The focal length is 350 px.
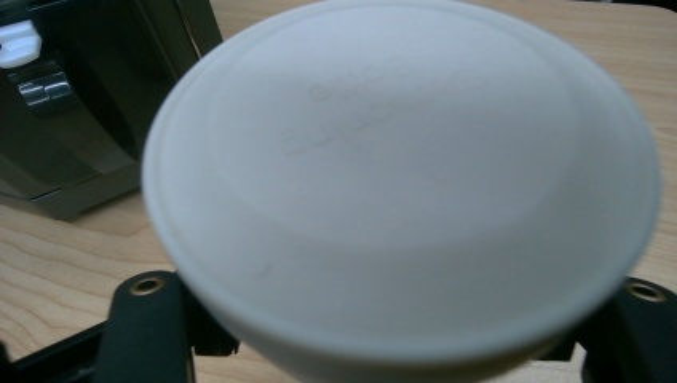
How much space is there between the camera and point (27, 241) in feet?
0.640

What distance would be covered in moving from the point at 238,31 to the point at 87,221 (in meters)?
0.226

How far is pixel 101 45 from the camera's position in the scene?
0.132 m

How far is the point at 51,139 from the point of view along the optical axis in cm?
15.0

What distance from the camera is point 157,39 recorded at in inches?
5.53

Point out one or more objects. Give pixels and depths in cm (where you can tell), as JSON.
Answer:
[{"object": "white lid", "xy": [399, 174]}, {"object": "dark tray", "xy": [72, 136], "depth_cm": 13.3}]

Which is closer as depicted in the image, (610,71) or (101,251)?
(101,251)

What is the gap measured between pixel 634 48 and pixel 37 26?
1.263ft

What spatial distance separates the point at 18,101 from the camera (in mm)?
129

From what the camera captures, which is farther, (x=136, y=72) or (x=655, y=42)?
(x=655, y=42)

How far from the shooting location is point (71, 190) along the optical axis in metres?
0.180

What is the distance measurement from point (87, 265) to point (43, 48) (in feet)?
0.370

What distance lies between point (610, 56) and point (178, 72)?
1.042 feet

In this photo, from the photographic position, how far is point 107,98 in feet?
0.478

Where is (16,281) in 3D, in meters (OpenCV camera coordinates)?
(-0.168, 0.047, 0.180)

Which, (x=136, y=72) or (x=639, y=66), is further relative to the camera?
(x=639, y=66)

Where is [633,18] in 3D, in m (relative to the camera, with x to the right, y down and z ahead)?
(0.263, -0.155, 0.308)

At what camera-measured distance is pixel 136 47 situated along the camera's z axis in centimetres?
13.9
